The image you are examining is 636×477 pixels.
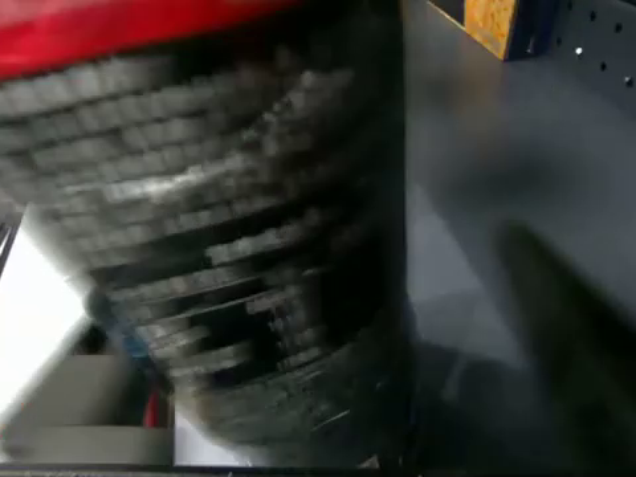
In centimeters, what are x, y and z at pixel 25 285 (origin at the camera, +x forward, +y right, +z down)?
(39.4, -27.2, 4.4)

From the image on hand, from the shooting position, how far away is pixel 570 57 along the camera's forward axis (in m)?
0.325

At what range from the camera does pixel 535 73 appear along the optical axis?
0.338m

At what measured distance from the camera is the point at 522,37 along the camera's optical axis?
337 mm

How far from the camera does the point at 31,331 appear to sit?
0.361 meters

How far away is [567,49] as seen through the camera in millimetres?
327

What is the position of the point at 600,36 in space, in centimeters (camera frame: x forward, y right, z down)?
(29.4, 19.5, -13.9)

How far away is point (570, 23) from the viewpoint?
32.0 cm

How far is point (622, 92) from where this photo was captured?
0.925 feet

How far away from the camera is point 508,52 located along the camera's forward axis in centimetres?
34.9

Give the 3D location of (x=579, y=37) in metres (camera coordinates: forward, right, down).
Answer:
(0.314, 0.192, -0.148)

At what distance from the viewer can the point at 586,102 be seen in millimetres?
306
